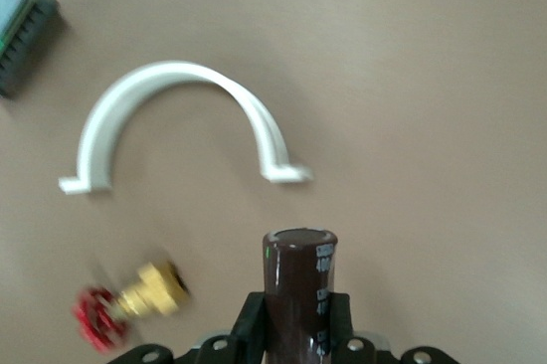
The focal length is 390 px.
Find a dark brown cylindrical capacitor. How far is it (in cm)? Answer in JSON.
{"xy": [298, 308], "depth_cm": 14.3}
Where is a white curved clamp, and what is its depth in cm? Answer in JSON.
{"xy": [99, 136], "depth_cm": 30.5}
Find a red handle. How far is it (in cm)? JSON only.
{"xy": [93, 319], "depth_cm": 29.2}
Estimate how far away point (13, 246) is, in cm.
34.5
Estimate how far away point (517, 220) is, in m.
0.27
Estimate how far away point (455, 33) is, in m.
0.27
